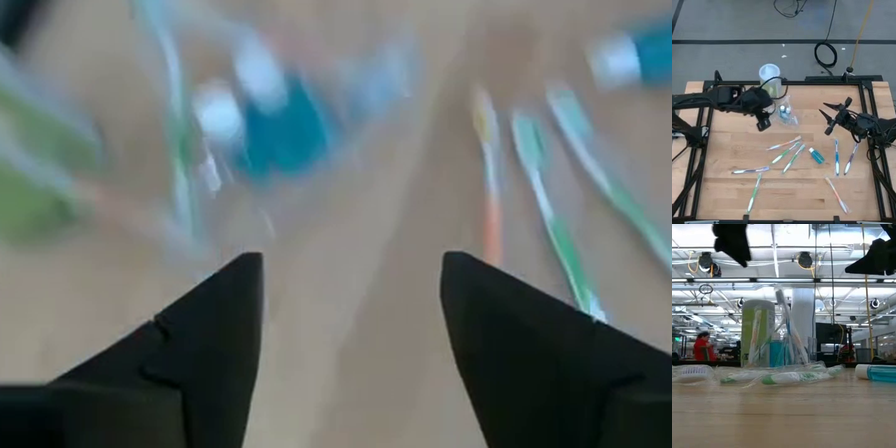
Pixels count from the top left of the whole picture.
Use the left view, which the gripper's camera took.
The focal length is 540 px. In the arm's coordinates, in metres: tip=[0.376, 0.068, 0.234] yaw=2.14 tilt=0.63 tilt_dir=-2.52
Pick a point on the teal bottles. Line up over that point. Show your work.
Teal bottles: at (271, 119)
Where the gripper would land: (334, 312)
Gap right in the image: about -0.033 m
Gap up in the image: about 0.099 m
Image right, in the arm's axes = (cos(yaw), sin(yaw)) = (cos(2.14), sin(2.14)) = (-0.539, 0.842)
Image up, in the arm's axes = (-sin(yaw), cos(yaw)) = (-0.842, -0.539)
Move = gap right * image right + gap up * image up = -0.033 * (-0.539, 0.842) + 0.099 * (-0.842, -0.539) = (-0.066, -0.081) m
New position = tip + move = (0.376, 0.068) + (-0.066, -0.081) = (0.310, -0.013) m
Length of the move = sqrt((-0.066)^2 + (-0.081)^2) = 0.104 m
Lined up already (within 0.02 m)? 0.104 >= 0.02, so no
